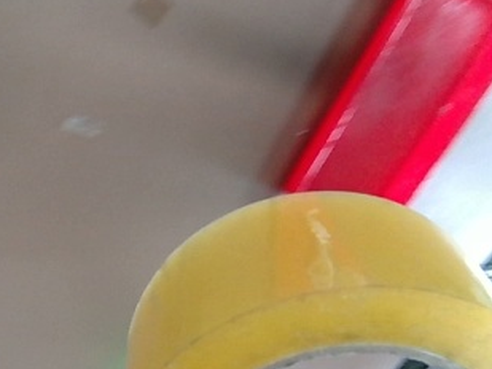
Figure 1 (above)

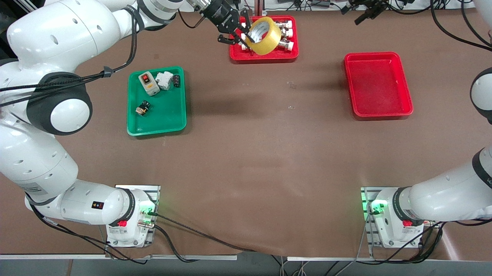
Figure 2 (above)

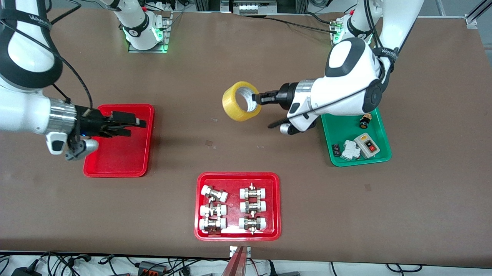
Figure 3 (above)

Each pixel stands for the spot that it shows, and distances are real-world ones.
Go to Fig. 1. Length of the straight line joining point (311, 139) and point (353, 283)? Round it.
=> 62 cm
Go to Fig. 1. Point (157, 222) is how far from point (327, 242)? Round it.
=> 53 cm
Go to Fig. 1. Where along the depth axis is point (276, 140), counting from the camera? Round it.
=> 70 cm
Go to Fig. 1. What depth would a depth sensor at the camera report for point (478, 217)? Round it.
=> 121 cm
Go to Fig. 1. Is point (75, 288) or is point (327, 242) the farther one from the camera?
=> Point (75, 288)
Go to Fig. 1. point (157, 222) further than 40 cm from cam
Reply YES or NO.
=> YES
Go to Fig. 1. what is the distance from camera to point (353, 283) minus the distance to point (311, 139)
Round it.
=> -61 cm
